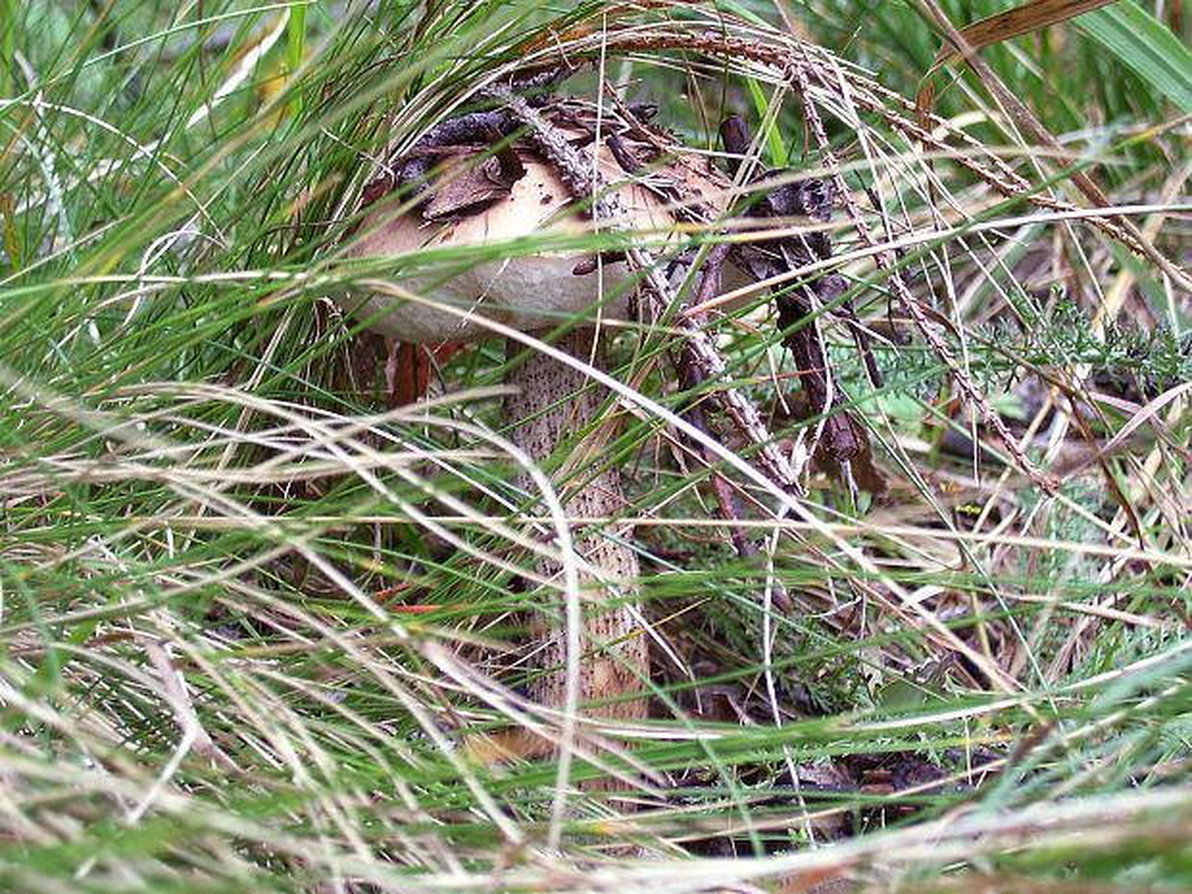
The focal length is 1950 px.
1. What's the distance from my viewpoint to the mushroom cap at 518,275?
42.8 cm
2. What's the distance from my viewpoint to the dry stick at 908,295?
44.0 cm
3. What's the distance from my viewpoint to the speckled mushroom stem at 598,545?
48.2 cm
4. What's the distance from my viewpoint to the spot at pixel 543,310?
43.7 cm
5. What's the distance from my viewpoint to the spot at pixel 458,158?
44.9 cm
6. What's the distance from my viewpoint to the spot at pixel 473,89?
46.8 cm
